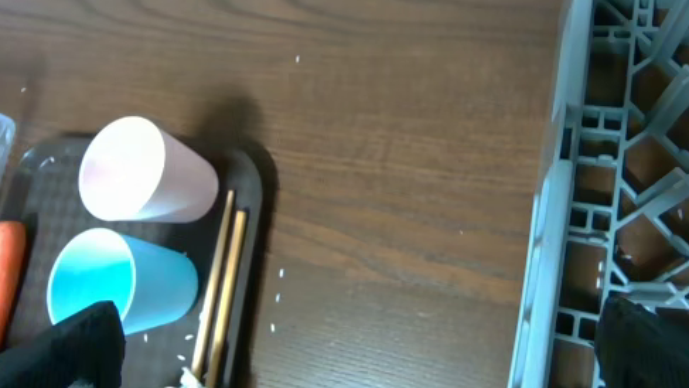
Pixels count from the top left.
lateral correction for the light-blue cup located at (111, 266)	left
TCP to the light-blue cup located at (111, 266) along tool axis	21.5 cm
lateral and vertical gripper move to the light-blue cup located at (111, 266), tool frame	left 19.5 cm, down 14.1 cm
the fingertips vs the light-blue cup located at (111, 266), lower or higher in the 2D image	lower
